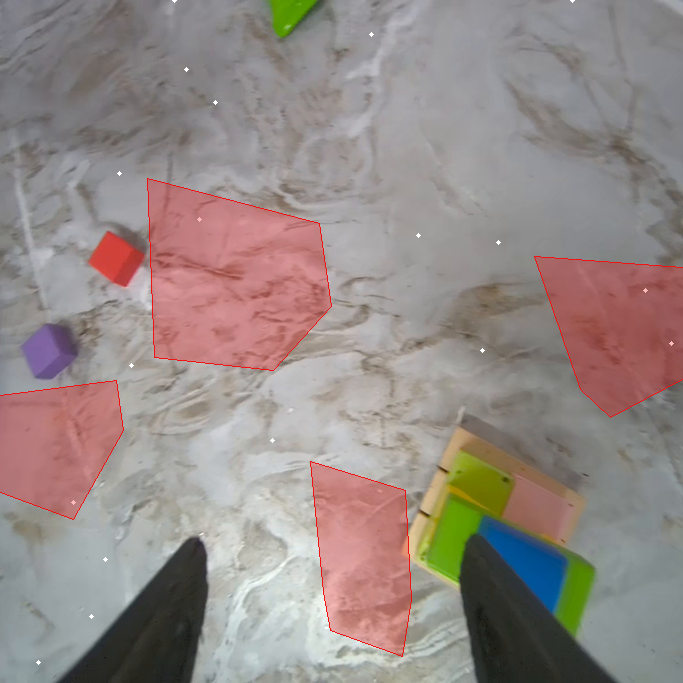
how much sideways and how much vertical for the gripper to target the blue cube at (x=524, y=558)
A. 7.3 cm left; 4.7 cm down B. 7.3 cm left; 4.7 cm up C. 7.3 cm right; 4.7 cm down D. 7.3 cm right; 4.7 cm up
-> C. 7.3 cm right; 4.7 cm down
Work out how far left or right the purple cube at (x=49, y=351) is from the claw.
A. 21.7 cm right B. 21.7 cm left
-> B. 21.7 cm left
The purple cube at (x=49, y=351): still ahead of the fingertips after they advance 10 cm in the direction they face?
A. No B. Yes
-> B. Yes
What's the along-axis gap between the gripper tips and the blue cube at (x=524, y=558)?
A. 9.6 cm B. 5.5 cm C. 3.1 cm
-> C. 3.1 cm
